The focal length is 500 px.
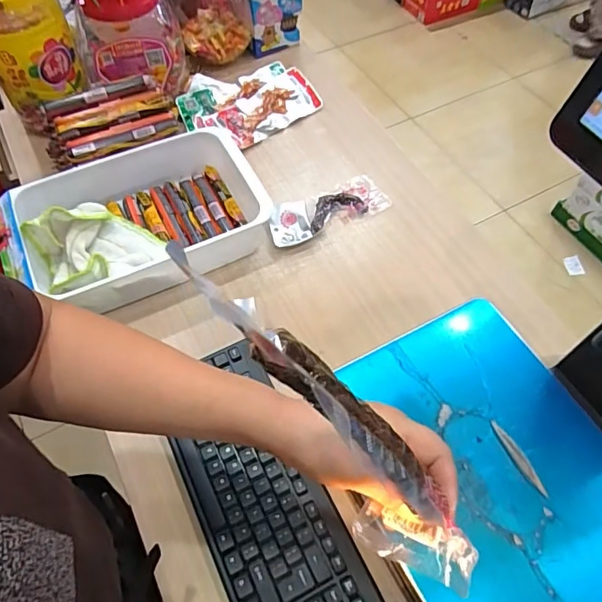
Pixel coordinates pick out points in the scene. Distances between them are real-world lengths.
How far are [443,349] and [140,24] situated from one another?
0.687 metres

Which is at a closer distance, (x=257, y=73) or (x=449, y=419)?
(x=449, y=419)

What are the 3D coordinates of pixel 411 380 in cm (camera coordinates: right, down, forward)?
(12.1, 8.7, 55.2)

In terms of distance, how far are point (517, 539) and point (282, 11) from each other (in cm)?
93.5

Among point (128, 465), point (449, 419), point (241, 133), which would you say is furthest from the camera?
point (241, 133)

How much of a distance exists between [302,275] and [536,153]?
1.823m

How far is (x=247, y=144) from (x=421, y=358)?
0.508 metres

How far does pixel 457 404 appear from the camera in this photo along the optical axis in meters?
0.538

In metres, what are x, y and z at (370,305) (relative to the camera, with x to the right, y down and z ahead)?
(0.098, 0.007, 0.710)

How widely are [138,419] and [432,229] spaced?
1.778 feet

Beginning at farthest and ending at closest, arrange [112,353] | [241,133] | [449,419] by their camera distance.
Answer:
1. [241,133]
2. [449,419]
3. [112,353]

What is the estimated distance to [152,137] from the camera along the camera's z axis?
768 mm

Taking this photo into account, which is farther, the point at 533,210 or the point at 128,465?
the point at 533,210

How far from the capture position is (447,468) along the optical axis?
1.131 ft

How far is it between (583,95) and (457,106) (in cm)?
212.0

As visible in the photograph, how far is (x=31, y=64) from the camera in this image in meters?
0.761

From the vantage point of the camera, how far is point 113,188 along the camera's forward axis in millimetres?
774

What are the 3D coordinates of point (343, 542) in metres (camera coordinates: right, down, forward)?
(0.045, 0.256, 0.530)

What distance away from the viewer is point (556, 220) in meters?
1.931

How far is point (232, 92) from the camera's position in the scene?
90.1 centimetres

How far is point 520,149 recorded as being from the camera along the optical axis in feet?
7.102

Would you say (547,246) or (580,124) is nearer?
(580,124)

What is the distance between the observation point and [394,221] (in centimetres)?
78.1
